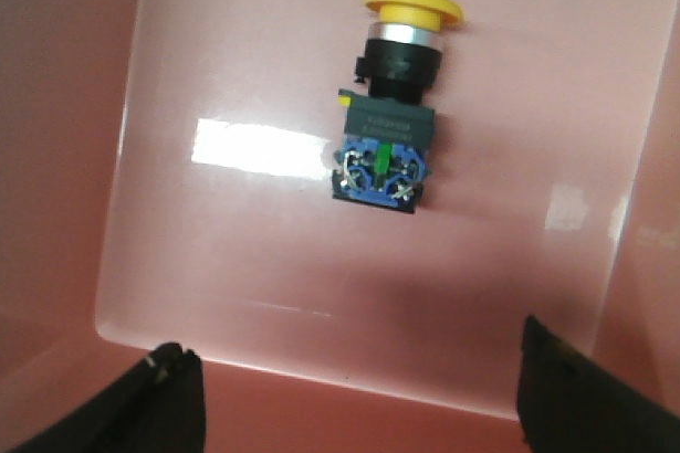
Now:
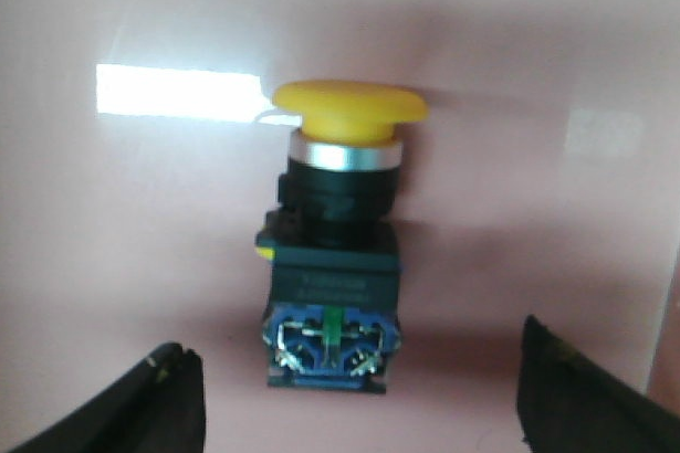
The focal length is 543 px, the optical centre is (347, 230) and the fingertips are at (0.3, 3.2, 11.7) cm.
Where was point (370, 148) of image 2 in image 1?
[425, 31]
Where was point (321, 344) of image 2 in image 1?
[373, 172]
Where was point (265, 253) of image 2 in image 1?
[344, 101]
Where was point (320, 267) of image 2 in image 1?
[380, 113]
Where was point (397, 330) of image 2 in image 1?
[427, 167]
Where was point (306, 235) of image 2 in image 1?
[373, 93]
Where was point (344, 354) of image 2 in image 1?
[388, 180]
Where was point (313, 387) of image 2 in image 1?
[363, 202]
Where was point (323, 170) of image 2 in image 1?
[391, 41]
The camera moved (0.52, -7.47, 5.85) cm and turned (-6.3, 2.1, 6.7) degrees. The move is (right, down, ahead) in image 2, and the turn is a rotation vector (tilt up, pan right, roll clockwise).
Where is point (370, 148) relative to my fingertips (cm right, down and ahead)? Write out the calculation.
In image 1: (425, 31)
Lens distortion: small
Corrected for the turn = (425, 31) rotated by (6.3, -2.1, -6.7) degrees = (380, -46)
Parallax in y = -46 - 148 = -194 px
Pixels from centre = -46 - 230 = -276 px
Depth = (focal length * move down - pixels from centre * move ahead) / parallax = (543 * (-7.47) - (-276) * 5.85) / (-194) = (-4056.21 - (-1614.6)) / (-194) = -2441.61 / (-194) = 12.6 cm
Right of the camera = (x - centre x) * depth / focal length = (370 - 347) * 12.6 / 543 = 0.5 cm
Down from the camera = (y - centre y) * depth / focal length = (148 - 230) * 12.6 / 543 = -1.9 cm
Offset = (right, down, depth) - fingertips = (0.5, -1.9, 12.6) - (0.3, 3.2, 11.7) = (0.2, -5.1, 0.9) cm
Is that point where the fingertips would close? no
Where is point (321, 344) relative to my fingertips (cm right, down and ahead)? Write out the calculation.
In image 1: (373, 172)
Lens distortion: small
Corrected for the turn = (373, 172) rotated by (6.3, -2.1, -6.7) degrees = (343, 109)
Parallax in y = 109 - 344 = -235 px
Pixels from centre = 109 - 230 = -121 px
Depth = (focal length * move down - pixels from centre * move ahead) / parallax = (543 * (-7.47) - (-121) * 5.85) / (-235) = (-4056.21 - (-707.85)) / (-235) = -3348.36 / (-235) = 14.2 cm
Right of the camera = (x - centre x) * depth / focal length = (321 - 347) * 14.2 / 543 = -0.7 cm
Down from the camera = (y - centre y) * depth / focal length = (344 - 230) * 14.2 / 543 = 3.0 cm
Offset = (right, down, depth) - fingertips = (-0.7, 3.0, 14.2) - (0.3, 3.2, 11.7) = (-1.0, -0.2, 2.5) cm
Is that point where the fingertips would close? no
